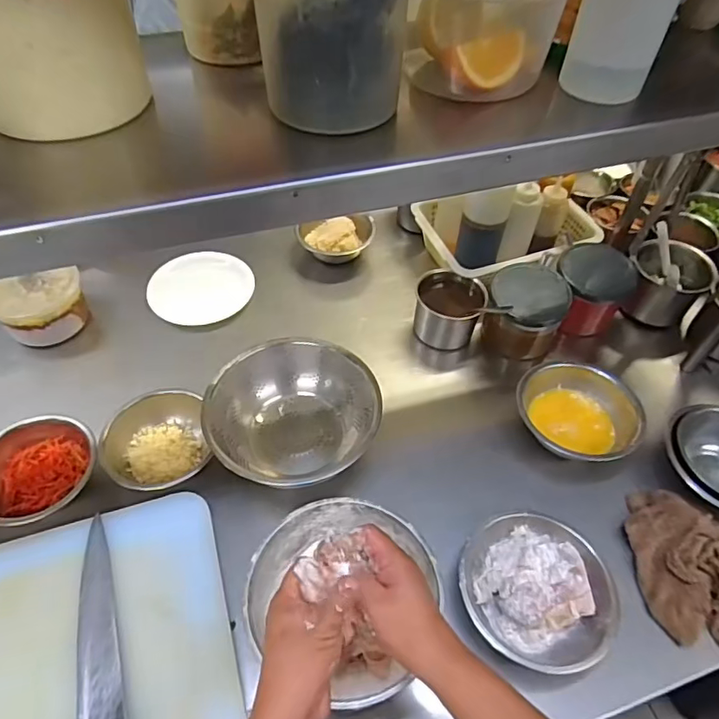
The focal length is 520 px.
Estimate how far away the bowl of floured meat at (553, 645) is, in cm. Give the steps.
Edges: (459, 589), (616, 589)
True size ≈ 18.6 cm
Apparent size = 616 - 459 = 157 px
Distance = focal length × true size / apparent size = 520 × 18.6 / 157 = 61.6 cm
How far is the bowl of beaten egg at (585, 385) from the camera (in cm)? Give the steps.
Edges: (519, 412), (644, 412)
True size ≈ 18.7 cm
Apparent size = 644 - 519 = 125 px
Distance = focal length × true size / apparent size = 520 × 18.7 / 125 = 77.8 cm
